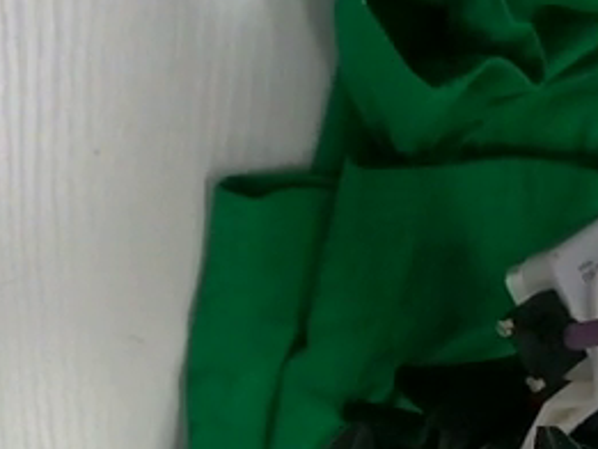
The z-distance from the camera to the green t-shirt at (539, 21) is 311 mm.
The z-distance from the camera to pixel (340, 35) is 302 mm.
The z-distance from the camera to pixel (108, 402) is 355 mm.
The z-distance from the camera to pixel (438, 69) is 302 mm.
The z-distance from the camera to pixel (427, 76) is 301 mm.
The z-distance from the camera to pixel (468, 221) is 346 mm.
